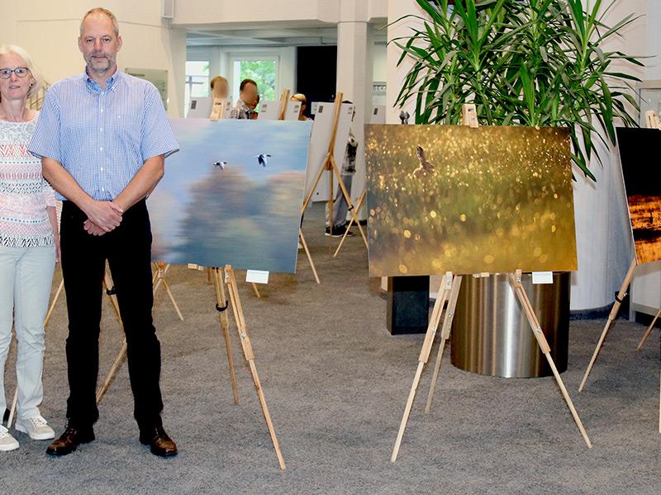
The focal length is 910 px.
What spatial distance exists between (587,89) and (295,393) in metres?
2.11

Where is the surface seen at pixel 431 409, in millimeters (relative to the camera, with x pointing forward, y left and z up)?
(4240, -468, -752)

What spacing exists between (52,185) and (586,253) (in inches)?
158

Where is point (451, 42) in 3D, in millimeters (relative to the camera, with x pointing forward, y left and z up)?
(4548, -600, 1019)

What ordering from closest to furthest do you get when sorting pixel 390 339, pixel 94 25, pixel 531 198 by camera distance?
pixel 94 25
pixel 531 198
pixel 390 339

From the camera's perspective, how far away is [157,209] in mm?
3704

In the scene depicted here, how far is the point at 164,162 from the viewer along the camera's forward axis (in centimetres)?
350

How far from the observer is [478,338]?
4.84m

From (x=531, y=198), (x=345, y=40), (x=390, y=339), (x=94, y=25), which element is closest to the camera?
(x=94, y=25)

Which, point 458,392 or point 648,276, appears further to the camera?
point 648,276

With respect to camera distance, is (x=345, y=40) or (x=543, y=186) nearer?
(x=543, y=186)

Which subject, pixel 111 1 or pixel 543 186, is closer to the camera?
pixel 543 186

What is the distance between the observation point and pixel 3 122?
3.41 meters

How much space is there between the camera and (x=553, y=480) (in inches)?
133

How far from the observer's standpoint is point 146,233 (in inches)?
134

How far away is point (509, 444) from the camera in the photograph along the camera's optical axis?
3.78 meters

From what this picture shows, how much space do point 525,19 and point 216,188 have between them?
2386mm

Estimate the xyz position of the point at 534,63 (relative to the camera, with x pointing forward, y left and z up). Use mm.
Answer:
(4515, -1001, 908)

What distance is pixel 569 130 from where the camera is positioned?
4138 millimetres

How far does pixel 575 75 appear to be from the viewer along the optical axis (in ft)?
14.9

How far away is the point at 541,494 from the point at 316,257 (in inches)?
236

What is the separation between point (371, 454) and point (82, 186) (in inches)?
60.0

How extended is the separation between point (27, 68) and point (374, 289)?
4.32 metres
